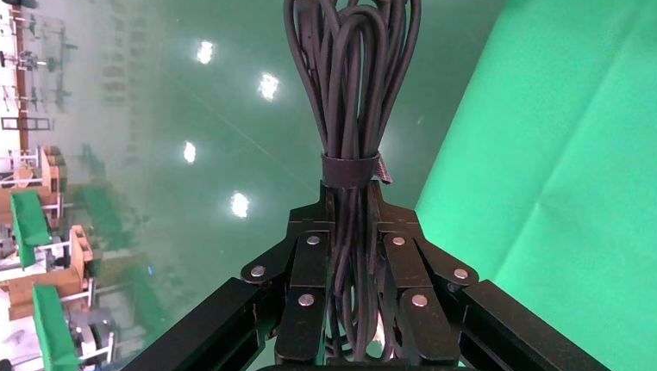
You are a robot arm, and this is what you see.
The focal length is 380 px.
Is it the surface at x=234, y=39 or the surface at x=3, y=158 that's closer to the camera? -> The surface at x=234, y=39
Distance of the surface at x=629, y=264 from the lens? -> ~31.7 centimetres
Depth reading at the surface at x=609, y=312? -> ~33.2 centimetres
